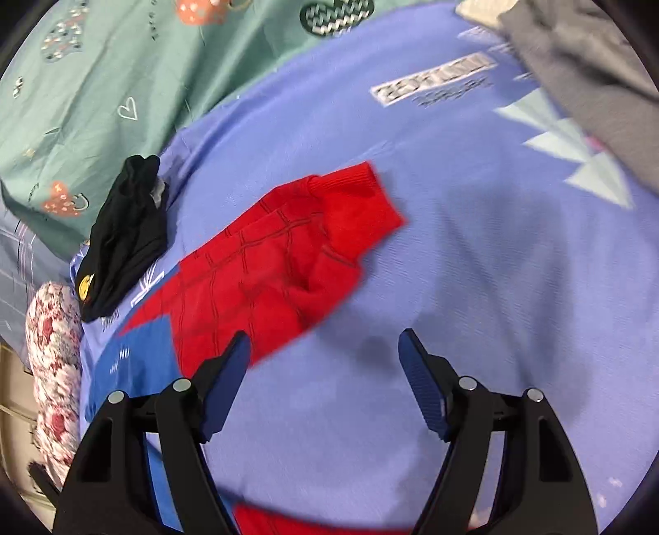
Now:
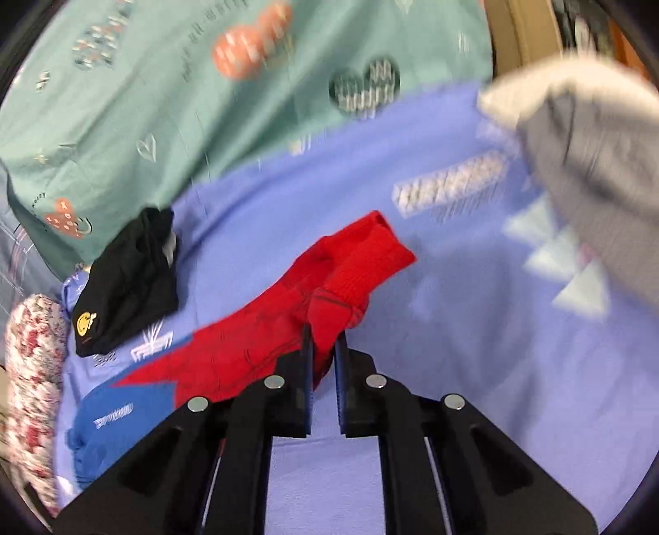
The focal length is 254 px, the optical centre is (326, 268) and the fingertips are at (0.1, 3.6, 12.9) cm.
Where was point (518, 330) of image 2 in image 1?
[534, 226]
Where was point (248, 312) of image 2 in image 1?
[230, 234]
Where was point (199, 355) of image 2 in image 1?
[188, 284]
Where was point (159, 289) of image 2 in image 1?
[148, 230]
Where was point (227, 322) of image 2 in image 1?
[210, 244]
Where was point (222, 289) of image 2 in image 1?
[206, 215]
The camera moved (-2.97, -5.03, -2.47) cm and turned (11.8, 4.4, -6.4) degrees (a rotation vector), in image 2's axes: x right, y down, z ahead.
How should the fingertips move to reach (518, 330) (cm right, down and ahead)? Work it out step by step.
Match in image 1: (534, 226)
Lens distortion: too large to triangulate
Estimated depth ~ 16.4 cm
Right of the camera ~ 16.3 cm
Down from the camera ~ 5.2 cm
Offset = (right, down, depth) - fingertips = (16.3, 5.2, 16.4) - (0.1, 3.6, 12.9) = (16.2, 1.6, 3.5) cm
If I closed now, would that point be between the fingertips? no
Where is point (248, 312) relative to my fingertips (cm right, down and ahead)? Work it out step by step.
Match in image 1: (230, 234)
Lens distortion: too large to triangulate
Estimated depth ~ 24.1 cm
Right of the camera ~ -7.7 cm
Down from the camera ~ 4.4 cm
Offset = (right, down, depth) - fingertips = (-7.7, 4.4, 24.1) - (0.1, 3.6, 12.9) = (-7.8, 0.8, 11.2) cm
If I closed now, would that point be between the fingertips? no
